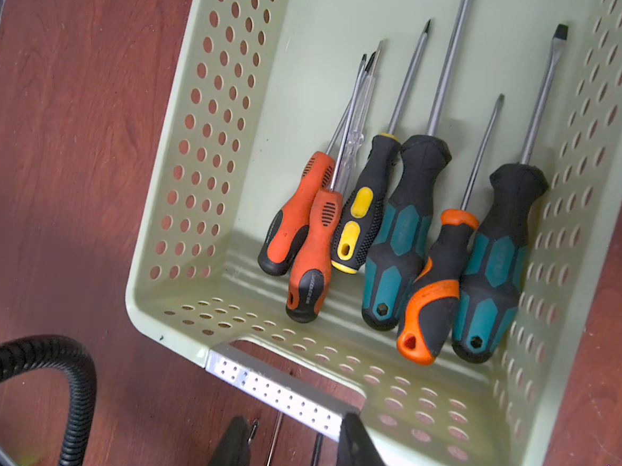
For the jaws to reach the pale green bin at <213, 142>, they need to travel 6 centimetres left, 3 centimetres up and 18 centimetres forward.
